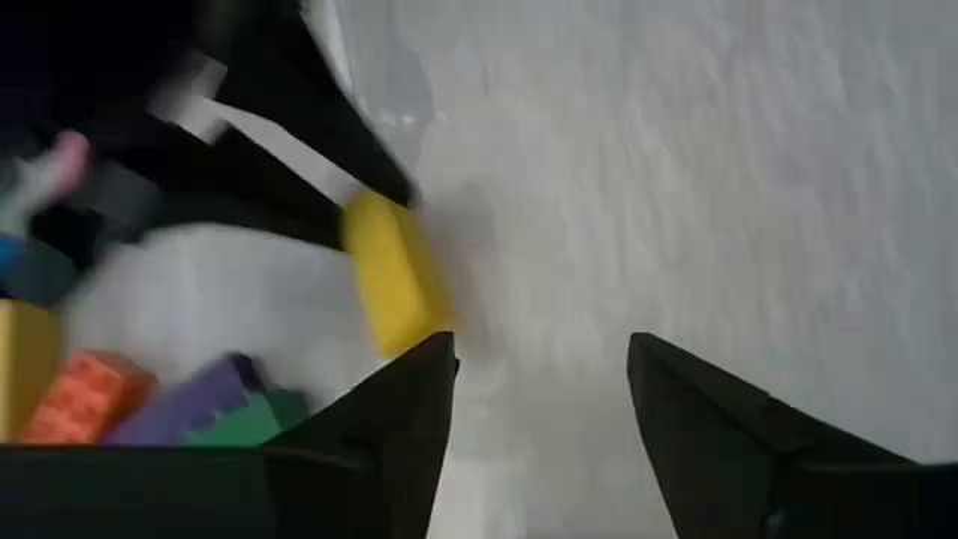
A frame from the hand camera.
Query: Would light from a torch held at the yellow block at (x=404, y=297) have to travel right or left across the picture to reach the small green block at (x=244, y=428)?
Result: left
Query: If I put my fingers on the right side of the small green block at (x=244, y=428), from the camera's view, are they between the small green block at (x=244, y=428) and the yellow block at (x=404, y=297)?
Result: yes
